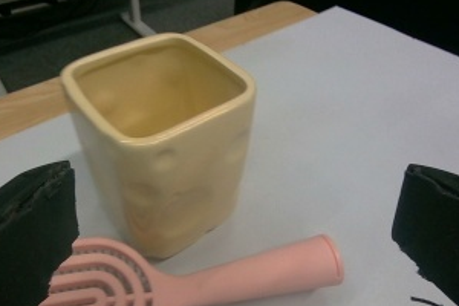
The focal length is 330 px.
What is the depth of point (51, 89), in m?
0.373
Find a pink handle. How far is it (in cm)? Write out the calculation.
Position in the image: (299, 266)
Opposite edges: (165, 292), (339, 257)
Size in the image = sqrt((339 - 165)^2 + (292 - 257)^2) = 177 px
Real size: about 10.0 cm
Distance from the camera = focal length * real size / size in the image = 330 * 10.0 / 177 = 18.6 cm
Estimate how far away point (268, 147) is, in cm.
29.6
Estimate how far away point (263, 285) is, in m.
0.184
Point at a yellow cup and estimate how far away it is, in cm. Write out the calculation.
Position in the image: (161, 97)
Opposite edges: (143, 39), (206, 229)
Size in the image = sqrt((206 - 143)^2 + (229 - 39)^2) = 200 px
Real size: about 12.4 cm
Distance from the camera = focal length * real size / size in the image = 330 * 12.4 / 200 = 20.5 cm
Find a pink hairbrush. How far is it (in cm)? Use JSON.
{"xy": [112, 300], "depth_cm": 17.5}
